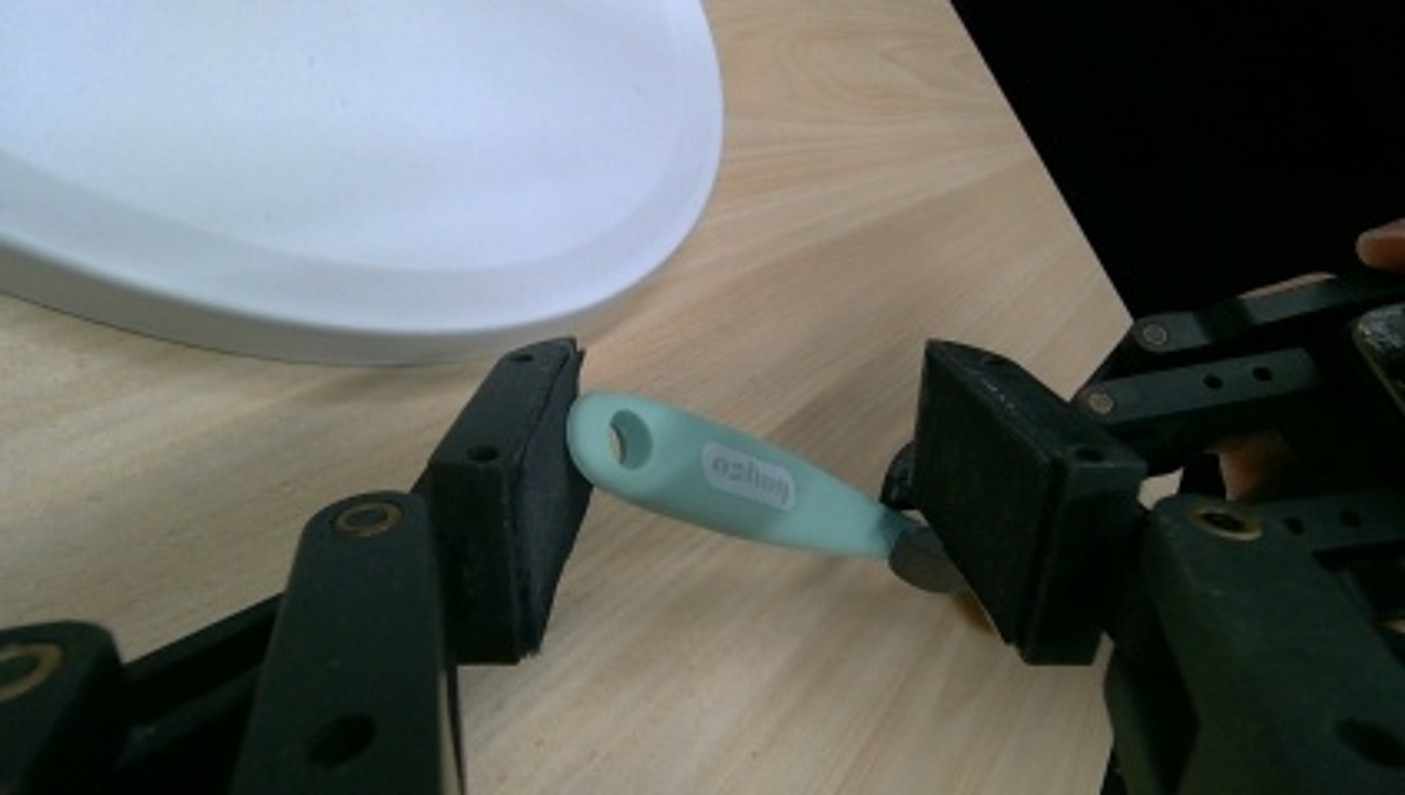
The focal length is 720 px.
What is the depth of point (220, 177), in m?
0.106
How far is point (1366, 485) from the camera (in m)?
0.149
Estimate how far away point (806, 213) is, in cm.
23.2
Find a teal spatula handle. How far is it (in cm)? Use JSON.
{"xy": [674, 462], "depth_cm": 9.3}
